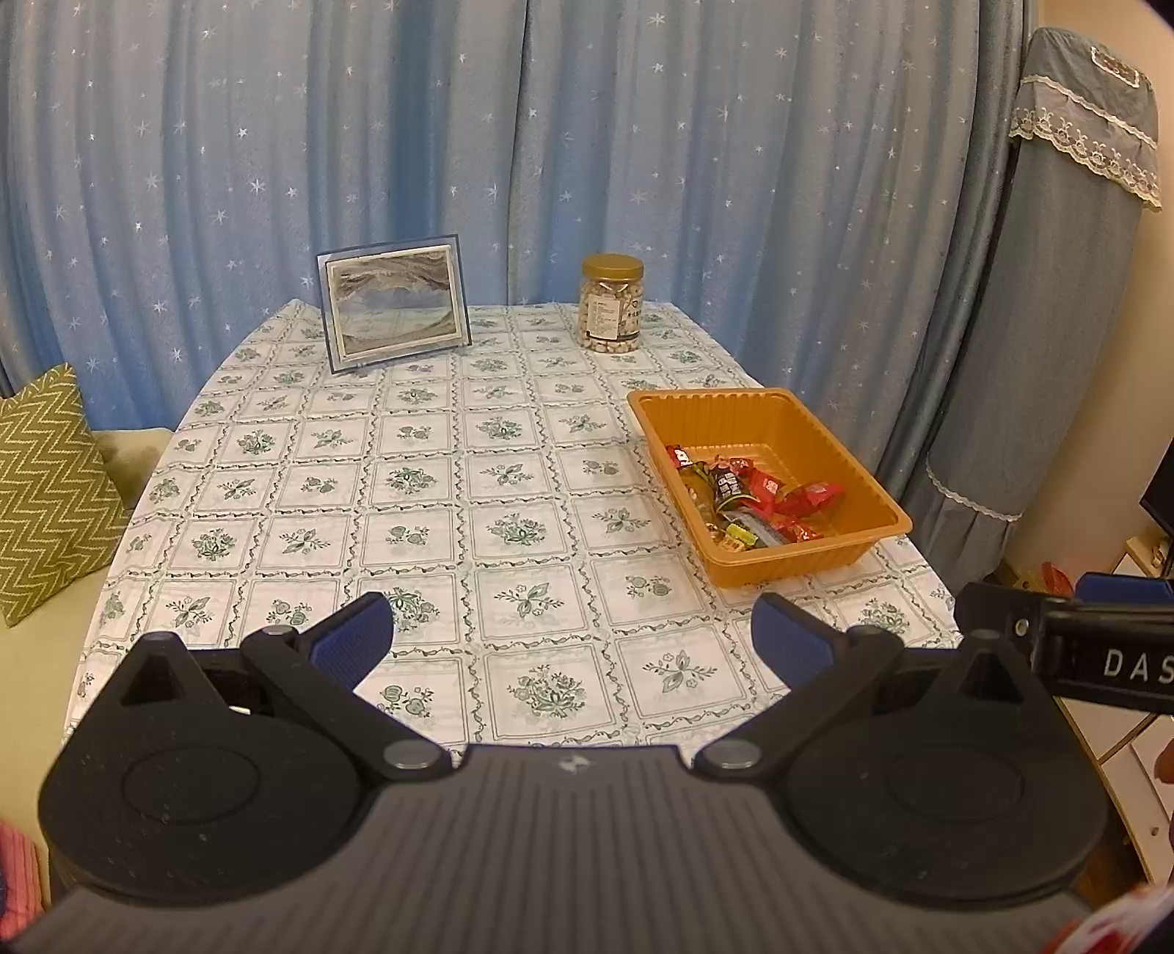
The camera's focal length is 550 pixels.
Query: For a 20 cm opening, is the gold-lidded nut jar narrow enough?
Result: yes
